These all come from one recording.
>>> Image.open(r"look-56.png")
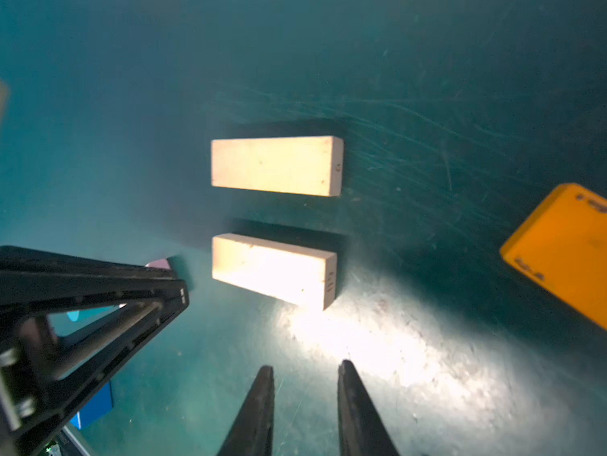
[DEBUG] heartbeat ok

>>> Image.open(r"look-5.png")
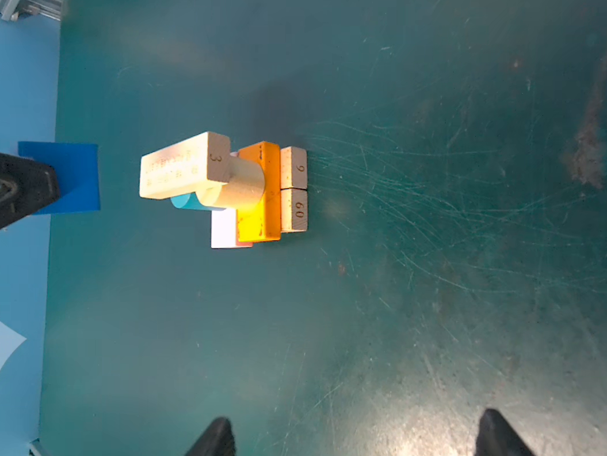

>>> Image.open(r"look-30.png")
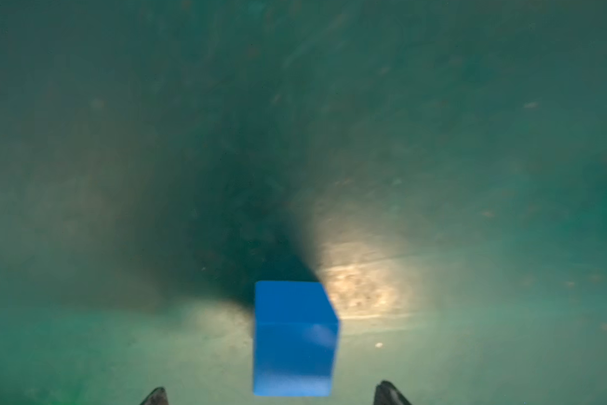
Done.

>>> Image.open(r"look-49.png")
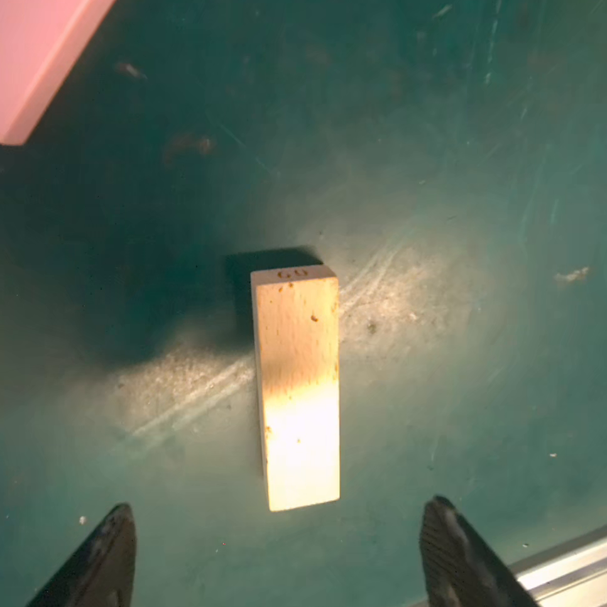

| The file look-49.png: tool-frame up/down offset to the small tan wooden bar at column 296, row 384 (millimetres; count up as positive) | 3 |
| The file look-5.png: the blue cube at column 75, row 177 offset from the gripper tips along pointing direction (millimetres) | 105 |
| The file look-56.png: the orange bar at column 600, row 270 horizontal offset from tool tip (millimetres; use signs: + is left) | -89 |
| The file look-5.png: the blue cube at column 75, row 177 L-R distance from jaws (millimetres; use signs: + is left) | 122 |
